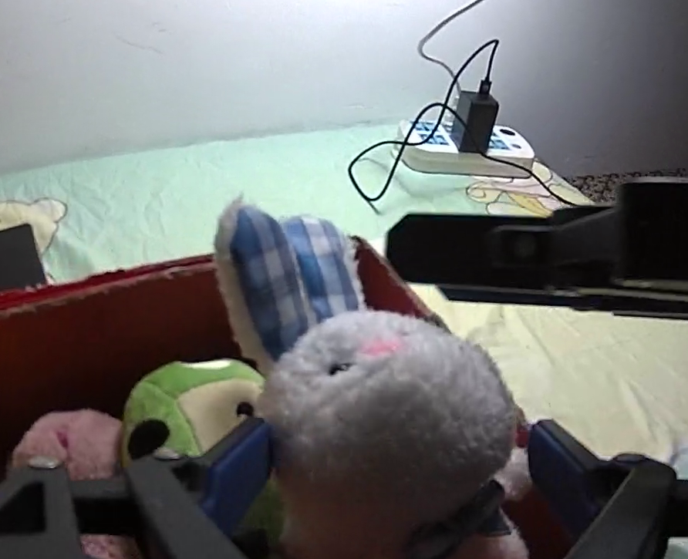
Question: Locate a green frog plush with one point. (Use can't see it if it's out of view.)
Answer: (192,409)

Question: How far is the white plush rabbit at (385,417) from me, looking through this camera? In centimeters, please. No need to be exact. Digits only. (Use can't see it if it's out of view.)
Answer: 13

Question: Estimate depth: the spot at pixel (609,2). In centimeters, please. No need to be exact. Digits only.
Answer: 83

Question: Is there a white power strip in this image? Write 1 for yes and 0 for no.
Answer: 1

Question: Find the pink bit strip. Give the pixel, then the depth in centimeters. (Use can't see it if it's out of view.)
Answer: can't see it

